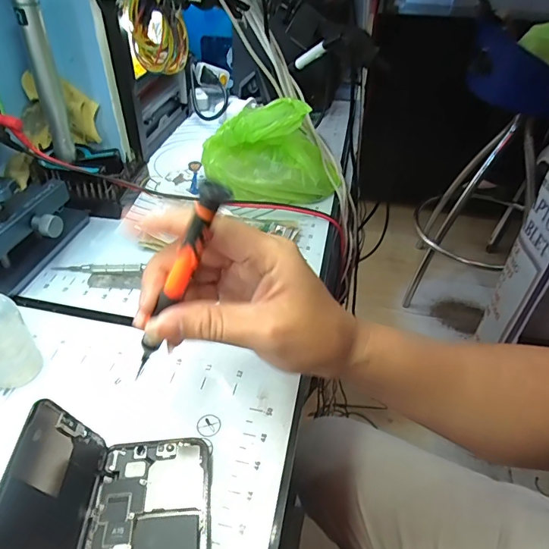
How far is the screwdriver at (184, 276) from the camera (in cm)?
23.5
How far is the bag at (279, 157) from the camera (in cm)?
48.9
